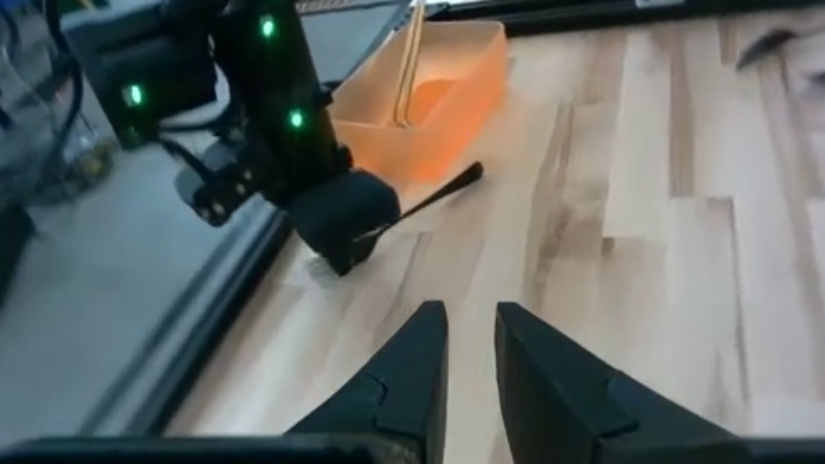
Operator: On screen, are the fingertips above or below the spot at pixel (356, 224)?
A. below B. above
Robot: A.
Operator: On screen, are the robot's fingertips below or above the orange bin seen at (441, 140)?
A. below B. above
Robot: A.
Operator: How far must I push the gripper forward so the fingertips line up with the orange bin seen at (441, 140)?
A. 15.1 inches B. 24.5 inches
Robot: A.
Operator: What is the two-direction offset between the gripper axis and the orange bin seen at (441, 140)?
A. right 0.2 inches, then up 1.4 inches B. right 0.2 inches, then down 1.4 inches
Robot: B.
